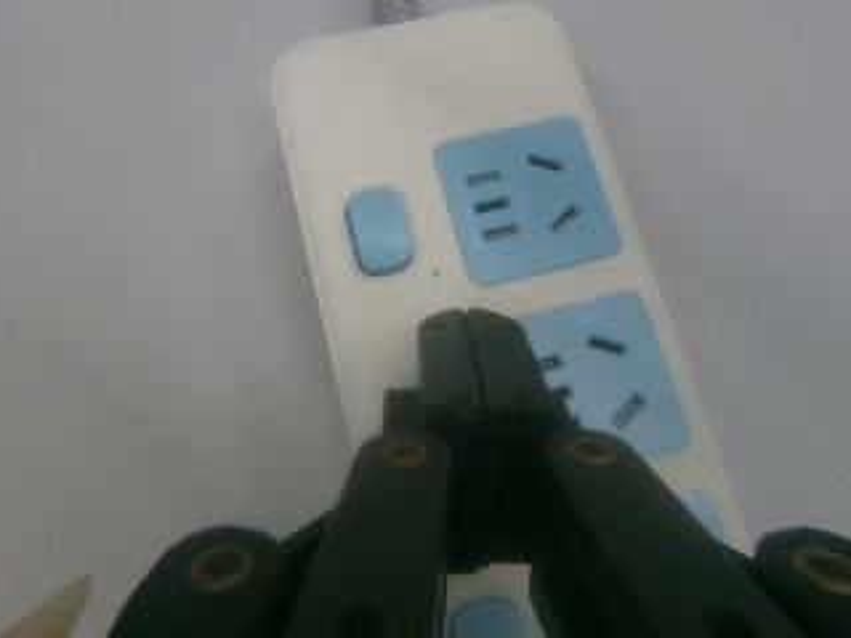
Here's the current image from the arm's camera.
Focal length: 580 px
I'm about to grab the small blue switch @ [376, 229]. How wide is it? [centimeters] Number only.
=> 1.2
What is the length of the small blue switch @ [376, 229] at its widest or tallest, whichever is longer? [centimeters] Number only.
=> 1.8
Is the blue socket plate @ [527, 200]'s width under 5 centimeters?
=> yes
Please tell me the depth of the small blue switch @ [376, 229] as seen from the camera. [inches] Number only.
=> 4.7
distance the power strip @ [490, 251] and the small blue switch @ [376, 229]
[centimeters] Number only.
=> 2.4
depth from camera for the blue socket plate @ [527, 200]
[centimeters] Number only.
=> 12.3
